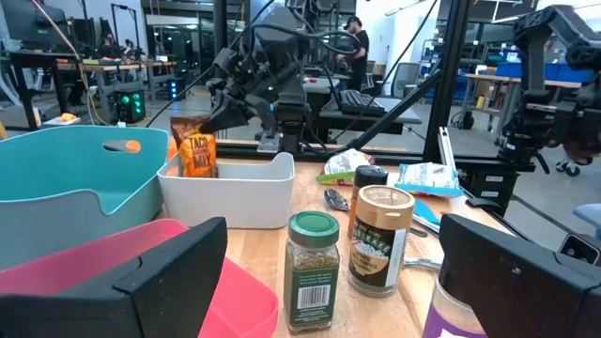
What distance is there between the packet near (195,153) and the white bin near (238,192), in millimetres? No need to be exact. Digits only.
119
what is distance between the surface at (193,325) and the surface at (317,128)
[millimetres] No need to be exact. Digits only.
1026
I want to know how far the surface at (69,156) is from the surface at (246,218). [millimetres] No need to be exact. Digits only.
309
